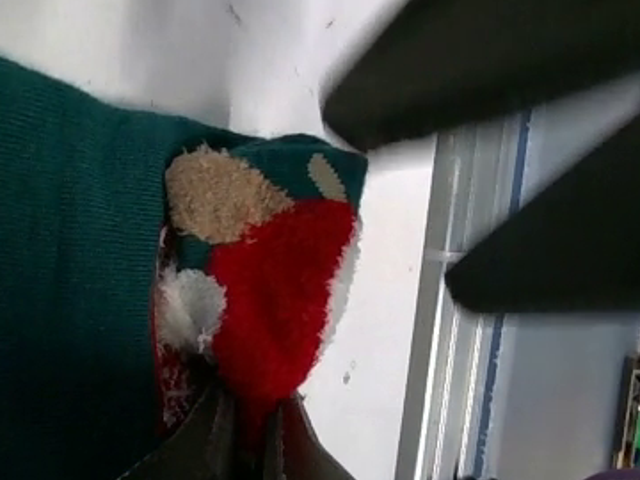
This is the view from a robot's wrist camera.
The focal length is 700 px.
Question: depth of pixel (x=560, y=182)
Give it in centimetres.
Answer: 13.8 centimetres

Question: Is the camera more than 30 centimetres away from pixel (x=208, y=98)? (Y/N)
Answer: N

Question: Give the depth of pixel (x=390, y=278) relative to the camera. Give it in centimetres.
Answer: 23.9 centimetres

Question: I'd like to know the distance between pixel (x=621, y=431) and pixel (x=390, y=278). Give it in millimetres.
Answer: 497 millimetres

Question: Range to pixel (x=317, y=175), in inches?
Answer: 5.2 inches

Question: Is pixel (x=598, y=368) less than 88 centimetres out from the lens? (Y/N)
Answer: Y

